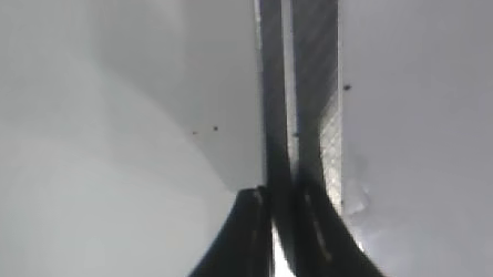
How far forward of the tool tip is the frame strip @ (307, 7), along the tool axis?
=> 1.2 cm.
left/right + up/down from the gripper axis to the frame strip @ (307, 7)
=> Right: 0.4 cm; up: 5.1 cm.
